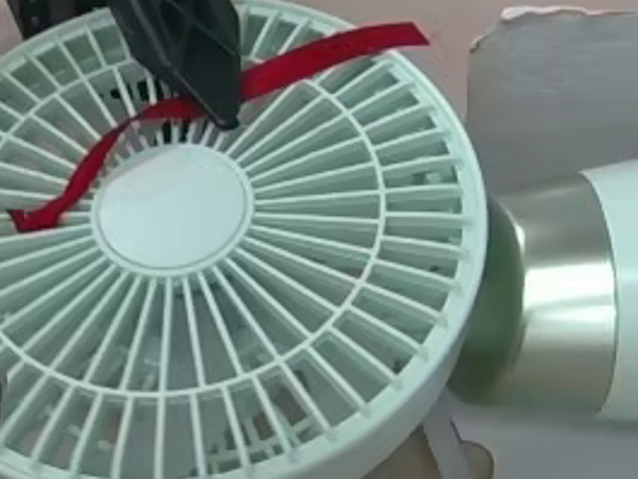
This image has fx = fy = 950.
From the camera's viewpoint, the closer of point <400, 109> and point <164, 335> is point <164, 335>.
From the camera's viewpoint, the closer of point <535, 420> and the fan at <186, 263> is the fan at <186, 263>.
The distance from the camera to point <273, 90> is 0.245 m.
In the real scene, point <164, 335> and the fan at <186, 263> are separated by 0.020 m, point to point.
